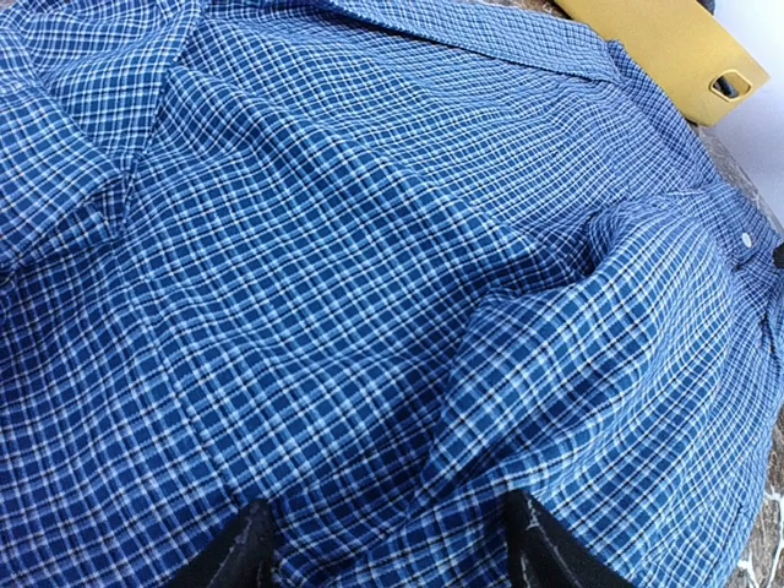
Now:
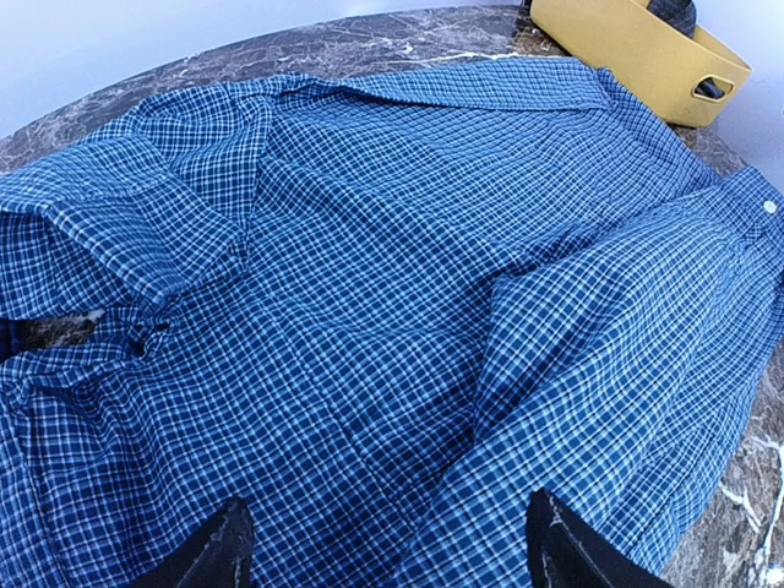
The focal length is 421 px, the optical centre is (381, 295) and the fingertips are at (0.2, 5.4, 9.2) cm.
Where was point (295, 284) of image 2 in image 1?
[189, 261]
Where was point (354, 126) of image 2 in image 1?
[313, 44]
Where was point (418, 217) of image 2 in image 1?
[394, 174]
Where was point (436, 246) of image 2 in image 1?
[417, 222]
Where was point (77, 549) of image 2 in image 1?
out of view
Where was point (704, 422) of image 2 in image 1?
[732, 488]
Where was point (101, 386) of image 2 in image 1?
out of view
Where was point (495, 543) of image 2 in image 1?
out of view
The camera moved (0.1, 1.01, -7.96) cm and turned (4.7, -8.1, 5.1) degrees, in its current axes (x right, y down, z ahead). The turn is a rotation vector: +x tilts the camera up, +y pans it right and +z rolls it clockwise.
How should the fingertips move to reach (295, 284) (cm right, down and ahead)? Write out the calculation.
In image 1: (189, 261)
Lens distortion: too large to triangulate
Depth by eye ≈ 20.8 cm
Right of the camera = (x - centre x) × depth / focal length = (295 - 381) × 20.8 / 421 = -4.2 cm
Down from the camera = (y - centre y) × depth / focal length = (284 - 295) × 20.8 / 421 = -0.5 cm
Offset = (right, down, depth) - fingertips = (-4.2, -0.5, 20.8) - (0.2, 5.4, 9.2) = (-4.4, -5.9, 11.6) cm
Would closing now pinch that exact spot? no
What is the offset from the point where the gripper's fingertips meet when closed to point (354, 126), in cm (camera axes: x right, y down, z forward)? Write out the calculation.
In image 1: (313, 44)
Lens distortion: too large to triangulate
Depth by eye ≈ 26.7 cm
Right of the camera ≈ -1.8 cm
Down from the camera ≈ -11.3 cm
Offset = (right, down, depth) - fingertips = (-1.8, -11.3, 26.7) - (0.2, 5.4, 9.2) = (-2.0, -16.7, 17.5) cm
Would closing now pinch that exact spot? no
